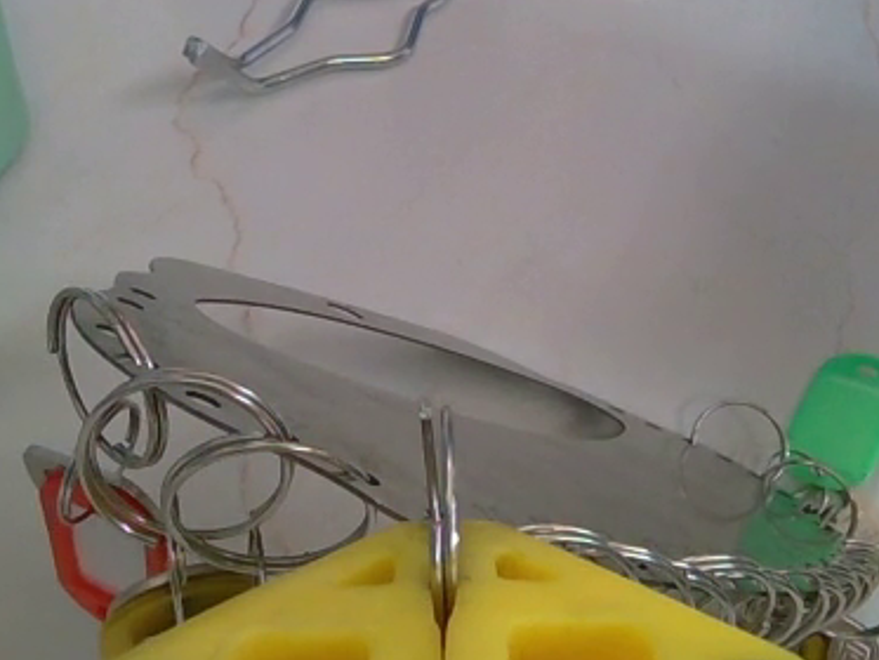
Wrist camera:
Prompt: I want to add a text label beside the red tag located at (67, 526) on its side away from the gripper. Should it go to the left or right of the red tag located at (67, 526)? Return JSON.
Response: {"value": "left"}

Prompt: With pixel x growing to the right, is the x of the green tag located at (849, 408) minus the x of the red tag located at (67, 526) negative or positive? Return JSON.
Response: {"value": "positive"}

